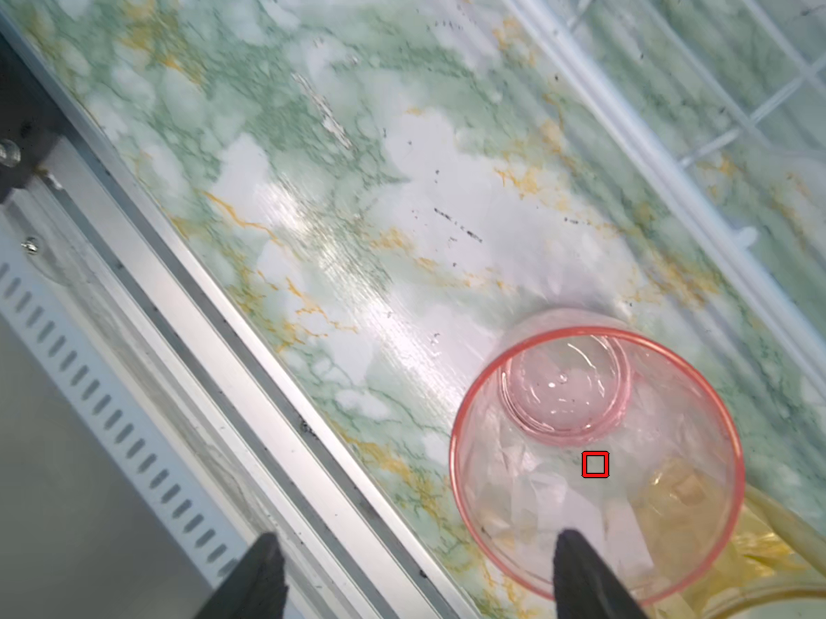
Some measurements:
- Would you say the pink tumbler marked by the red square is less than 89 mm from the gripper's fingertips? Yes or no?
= No
